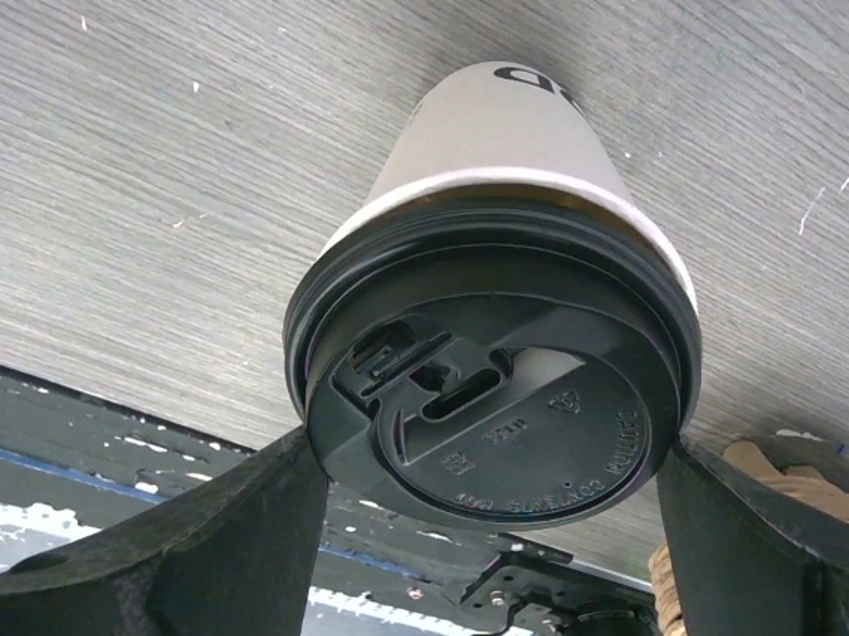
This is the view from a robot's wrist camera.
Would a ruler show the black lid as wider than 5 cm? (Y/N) Y
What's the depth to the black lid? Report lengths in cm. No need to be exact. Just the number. 11
